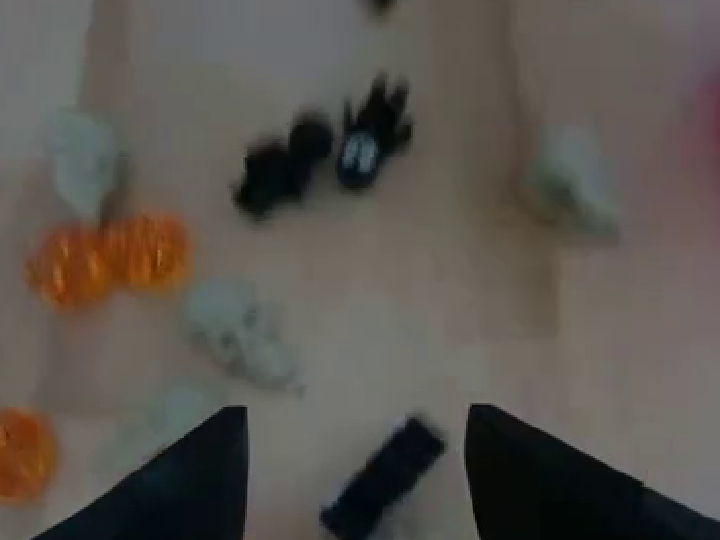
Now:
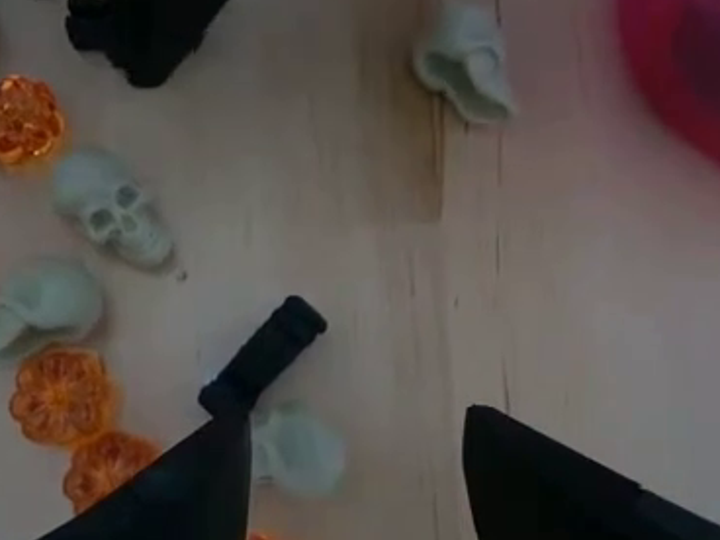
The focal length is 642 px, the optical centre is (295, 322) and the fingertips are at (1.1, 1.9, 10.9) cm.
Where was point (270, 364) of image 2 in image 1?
[391, 486]
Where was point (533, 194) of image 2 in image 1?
[650, 313]
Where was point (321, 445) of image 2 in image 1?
out of view
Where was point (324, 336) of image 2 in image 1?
[442, 457]
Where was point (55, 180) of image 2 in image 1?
[184, 302]
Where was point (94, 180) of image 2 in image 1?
[223, 306]
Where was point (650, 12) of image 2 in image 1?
out of view
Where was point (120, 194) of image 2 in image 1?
[246, 317]
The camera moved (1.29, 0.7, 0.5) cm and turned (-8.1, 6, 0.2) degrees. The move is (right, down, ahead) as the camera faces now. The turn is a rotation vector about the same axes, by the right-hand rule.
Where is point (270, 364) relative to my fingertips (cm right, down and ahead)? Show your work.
In image 1: (391, 486)
Lens distortion: small
Corrected for the turn = (391, 486) rotated by (8.1, -6, -0.2) degrees = (322, 391)
Shift in x = 322 − 270 = 52 px
Pixels from centre = 322 − 295 = 27 px
Depth = (focal length × move right − pixels from centre × move ahead) ÷ shift = (642 × 1.29 − 27 × 0.5) ÷ 52 = (828.18 − 13.5) ÷ 52 = 814.68 ÷ 52 = 15.7 cm
Right of the camera = (x − centre x) × depth ÷ focal length = (270 − 295) × 15.7 ÷ 642 = -0.6 cm
Down from the camera = (y − centre y) × depth ÷ focal length = (364 − 322) × 15.7 ÷ 642 = 1.0 cm
Offset = (right, down, depth) − fingertips = (-0.6, 1.0, 15.7) − (1.1, 1.9, 10.9) = (-1.7, -0.9, 4.8) cm
Would closing now pinch that exact spot? no
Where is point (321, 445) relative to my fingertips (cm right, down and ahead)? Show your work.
In image 1: out of view, so can't triangulate
Depth ≈ 14.3 cm
Right of the camera = (x − centre x) × depth ÷ focal length = (321 − 295) × 14.3 ÷ 642 = 0.6 cm
Down from the camera = (y − centre y) × depth ÷ focal length = (445 − 322) × 14.3 ÷ 642 = 2.7 cm
Offset = (right, down, depth) − fingertips = (0.6, 2.7, 14.3) − (1.1, 1.9, 10.9) = (-0.5, 0.8, 3.4) cm
Would closing now pinch that exact spot? no
